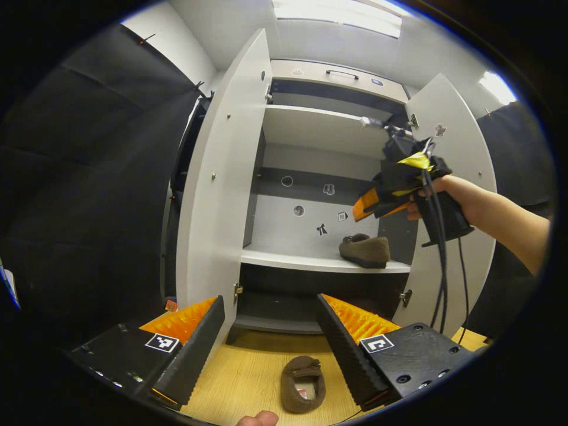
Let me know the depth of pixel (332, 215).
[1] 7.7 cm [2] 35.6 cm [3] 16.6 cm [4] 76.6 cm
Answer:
4
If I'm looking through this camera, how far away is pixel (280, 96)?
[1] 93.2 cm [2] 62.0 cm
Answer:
2
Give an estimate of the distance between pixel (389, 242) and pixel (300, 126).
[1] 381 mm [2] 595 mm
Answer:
2
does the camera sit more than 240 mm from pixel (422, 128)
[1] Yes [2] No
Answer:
1
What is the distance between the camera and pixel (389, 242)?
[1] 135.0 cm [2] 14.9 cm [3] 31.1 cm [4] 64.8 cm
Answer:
4
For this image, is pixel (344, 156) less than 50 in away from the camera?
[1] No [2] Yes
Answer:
2
